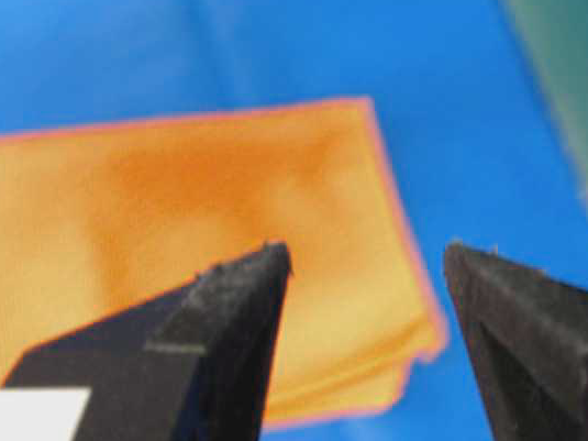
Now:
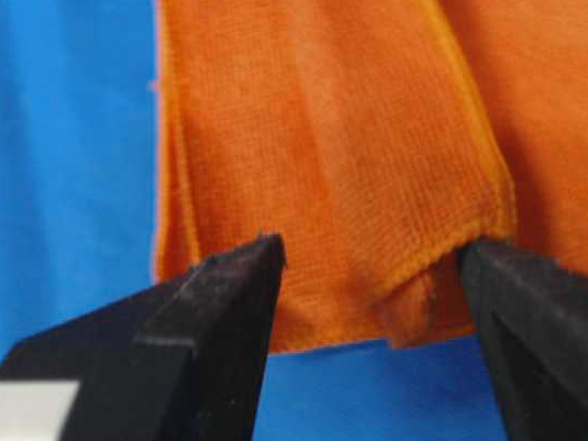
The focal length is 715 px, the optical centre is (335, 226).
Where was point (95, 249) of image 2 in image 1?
out of view
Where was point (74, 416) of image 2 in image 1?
on the gripper
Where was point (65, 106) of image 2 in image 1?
out of view
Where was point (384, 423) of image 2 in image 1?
out of view
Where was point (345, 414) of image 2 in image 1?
out of view
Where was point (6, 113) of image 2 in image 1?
out of view
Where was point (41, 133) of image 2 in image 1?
out of view
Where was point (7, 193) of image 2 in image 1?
out of view
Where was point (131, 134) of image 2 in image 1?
out of view
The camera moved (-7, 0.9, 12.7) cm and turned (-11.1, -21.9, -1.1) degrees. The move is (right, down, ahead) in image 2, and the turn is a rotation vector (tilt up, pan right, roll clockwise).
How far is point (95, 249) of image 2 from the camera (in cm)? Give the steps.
Same point in image 1: out of view, so can't triangulate
Depth ≈ 21.0 cm
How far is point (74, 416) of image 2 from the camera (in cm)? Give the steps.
Same point in image 1: it moves with the camera, so can't triangulate
Depth ≈ 7.3 cm
